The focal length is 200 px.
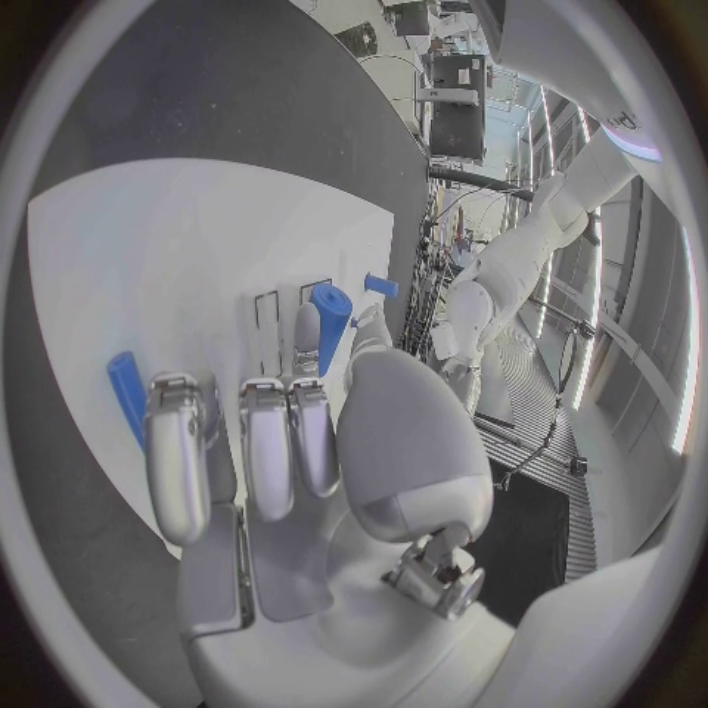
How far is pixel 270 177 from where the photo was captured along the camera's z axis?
0.349ft

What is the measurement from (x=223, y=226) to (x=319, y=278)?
0.096m

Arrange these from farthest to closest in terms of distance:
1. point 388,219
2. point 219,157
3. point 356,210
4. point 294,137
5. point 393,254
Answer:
point 393,254, point 388,219, point 356,210, point 294,137, point 219,157

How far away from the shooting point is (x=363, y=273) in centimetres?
24.8

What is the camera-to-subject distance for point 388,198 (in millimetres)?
271

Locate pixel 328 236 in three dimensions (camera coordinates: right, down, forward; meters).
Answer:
(-0.018, -0.086, 0.172)

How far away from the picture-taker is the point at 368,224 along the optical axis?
0.751 ft

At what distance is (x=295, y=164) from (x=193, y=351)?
12.5 cm

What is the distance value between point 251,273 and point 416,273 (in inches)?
21.31

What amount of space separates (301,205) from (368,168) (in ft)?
0.411

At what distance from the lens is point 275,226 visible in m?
0.121

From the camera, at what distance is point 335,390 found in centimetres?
25.8

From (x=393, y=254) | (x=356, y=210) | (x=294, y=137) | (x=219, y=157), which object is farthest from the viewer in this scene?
(x=393, y=254)

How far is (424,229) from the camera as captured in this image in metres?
0.531

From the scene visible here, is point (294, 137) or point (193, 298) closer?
point (193, 298)

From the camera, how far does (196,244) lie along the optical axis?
0.264 ft

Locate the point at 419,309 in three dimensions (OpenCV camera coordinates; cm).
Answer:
(24.7, -12.1, 65.2)

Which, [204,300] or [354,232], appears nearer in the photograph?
[204,300]

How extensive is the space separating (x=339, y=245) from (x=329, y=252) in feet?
0.060

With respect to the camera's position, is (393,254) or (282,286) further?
(393,254)

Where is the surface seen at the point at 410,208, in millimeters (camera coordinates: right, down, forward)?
(138, -254, 381)

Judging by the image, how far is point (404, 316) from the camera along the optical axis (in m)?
0.593

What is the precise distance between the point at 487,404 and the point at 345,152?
2.347ft
